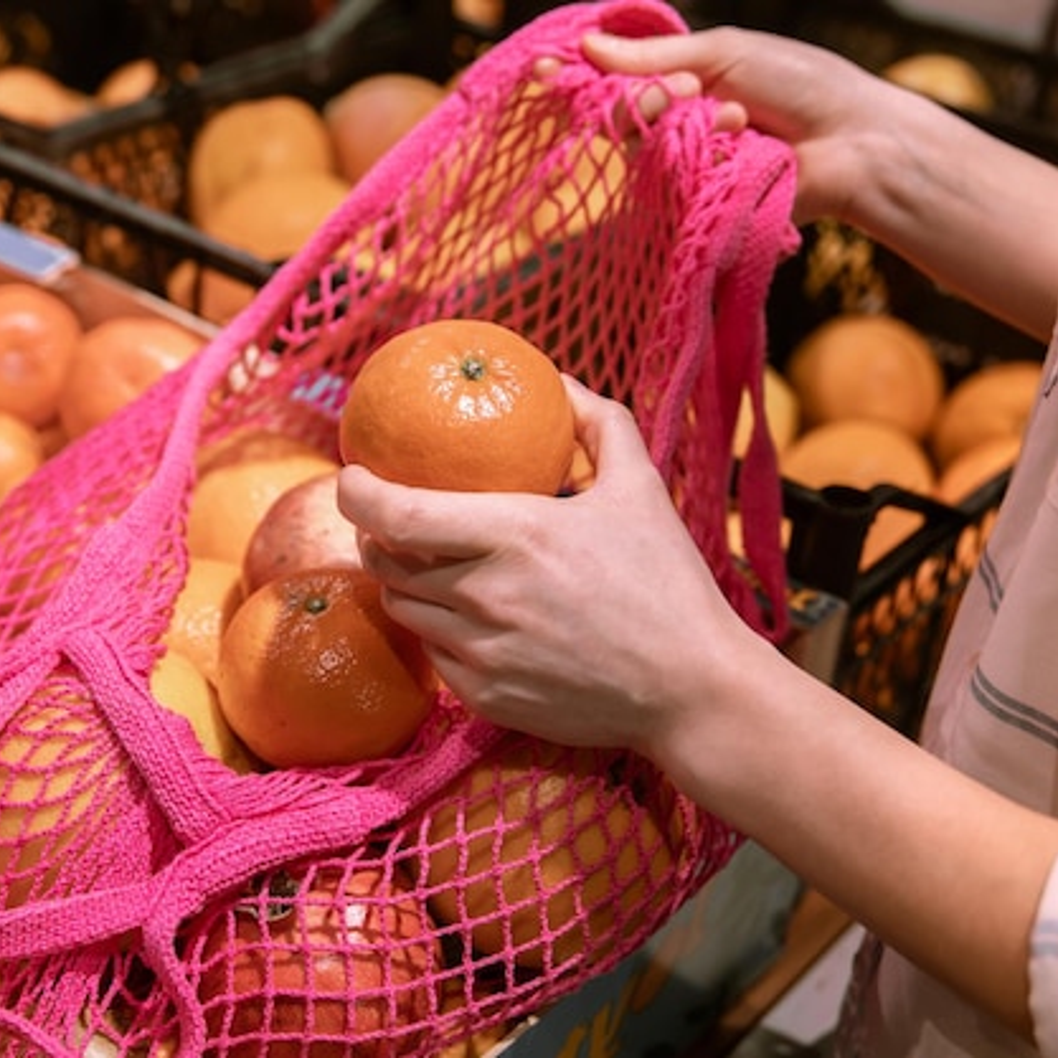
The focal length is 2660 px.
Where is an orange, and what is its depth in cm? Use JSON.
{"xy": [546, 856], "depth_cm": 92.2}
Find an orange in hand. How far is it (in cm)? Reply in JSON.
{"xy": [460, 412], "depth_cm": 89.8}
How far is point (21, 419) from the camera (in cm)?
134.2
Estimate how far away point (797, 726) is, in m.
0.848
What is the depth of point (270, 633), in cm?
95.7
